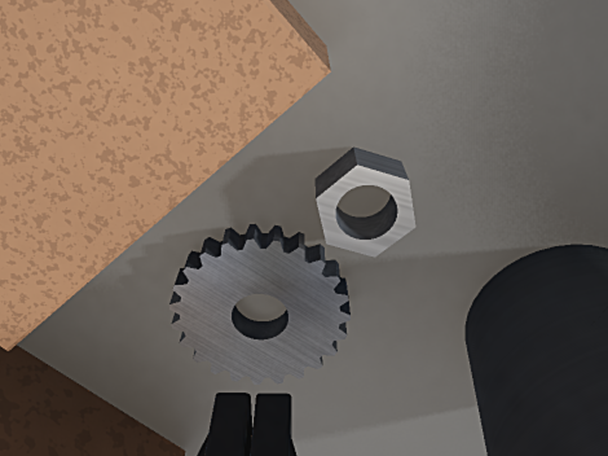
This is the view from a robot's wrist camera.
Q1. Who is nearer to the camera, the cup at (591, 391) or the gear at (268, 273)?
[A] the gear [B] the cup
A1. B

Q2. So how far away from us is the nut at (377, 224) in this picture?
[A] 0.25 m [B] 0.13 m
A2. B

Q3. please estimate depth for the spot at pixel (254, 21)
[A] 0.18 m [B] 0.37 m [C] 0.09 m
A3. C

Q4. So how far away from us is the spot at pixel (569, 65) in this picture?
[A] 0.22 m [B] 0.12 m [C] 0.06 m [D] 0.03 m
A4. B

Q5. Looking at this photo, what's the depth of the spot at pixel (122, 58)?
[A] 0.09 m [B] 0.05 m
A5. A

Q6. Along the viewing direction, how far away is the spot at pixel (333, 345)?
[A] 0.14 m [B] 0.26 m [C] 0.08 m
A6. A

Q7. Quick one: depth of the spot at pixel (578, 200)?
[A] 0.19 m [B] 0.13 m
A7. B

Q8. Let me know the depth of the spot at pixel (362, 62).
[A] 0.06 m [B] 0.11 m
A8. B

